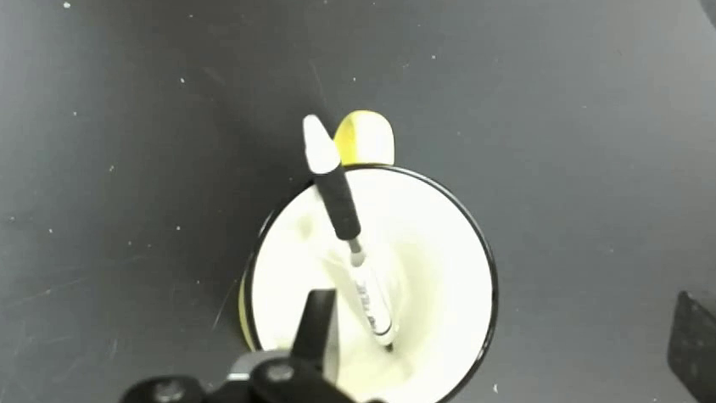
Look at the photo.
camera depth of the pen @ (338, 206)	219 mm
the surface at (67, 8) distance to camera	301 mm
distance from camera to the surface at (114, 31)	305 mm
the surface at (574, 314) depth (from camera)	342 mm
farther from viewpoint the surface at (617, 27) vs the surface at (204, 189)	the surface at (617, 27)
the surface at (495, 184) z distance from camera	344 mm
